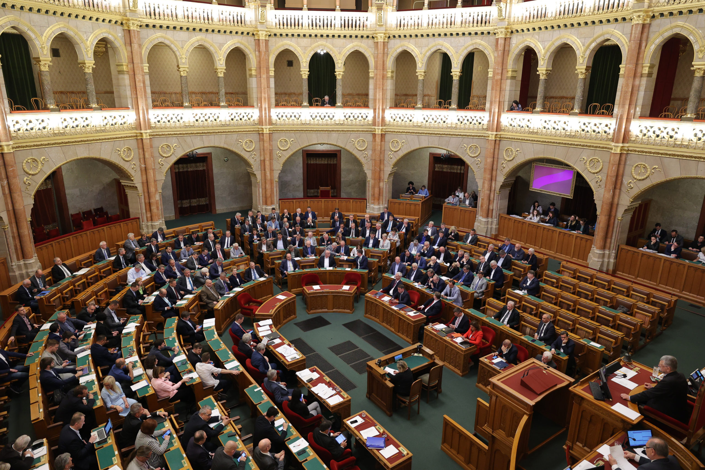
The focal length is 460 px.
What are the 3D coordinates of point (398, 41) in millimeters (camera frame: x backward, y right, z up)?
(-20234, 2015, 8509)

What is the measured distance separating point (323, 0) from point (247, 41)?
5.08 metres

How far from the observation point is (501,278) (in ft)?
46.0

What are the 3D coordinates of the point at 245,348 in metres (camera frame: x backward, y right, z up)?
(-9.94, -2.31, -2.44)

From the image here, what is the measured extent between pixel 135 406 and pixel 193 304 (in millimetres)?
5185

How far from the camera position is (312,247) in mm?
16344

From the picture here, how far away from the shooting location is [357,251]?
15.6m

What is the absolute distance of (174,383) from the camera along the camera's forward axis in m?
9.10

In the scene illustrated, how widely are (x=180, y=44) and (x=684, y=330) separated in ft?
65.9

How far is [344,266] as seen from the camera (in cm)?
1548

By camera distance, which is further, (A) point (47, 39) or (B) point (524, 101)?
(B) point (524, 101)

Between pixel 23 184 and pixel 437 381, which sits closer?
pixel 437 381

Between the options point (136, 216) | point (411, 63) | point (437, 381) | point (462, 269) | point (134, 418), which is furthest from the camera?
point (411, 63)

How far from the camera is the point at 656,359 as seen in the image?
11453 millimetres

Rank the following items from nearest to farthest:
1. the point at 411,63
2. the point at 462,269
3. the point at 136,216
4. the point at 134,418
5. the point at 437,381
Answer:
the point at 134,418, the point at 437,381, the point at 462,269, the point at 136,216, the point at 411,63

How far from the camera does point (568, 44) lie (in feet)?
54.4

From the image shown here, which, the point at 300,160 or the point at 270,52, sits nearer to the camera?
the point at 270,52

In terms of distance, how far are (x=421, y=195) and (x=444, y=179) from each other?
2.69 m

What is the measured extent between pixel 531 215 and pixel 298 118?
36.3 feet

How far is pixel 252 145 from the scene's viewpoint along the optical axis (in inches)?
822

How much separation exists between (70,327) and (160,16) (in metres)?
12.9

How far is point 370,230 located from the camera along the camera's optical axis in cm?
1747

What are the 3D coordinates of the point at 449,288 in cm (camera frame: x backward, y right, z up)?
(-1309, 277, -151)
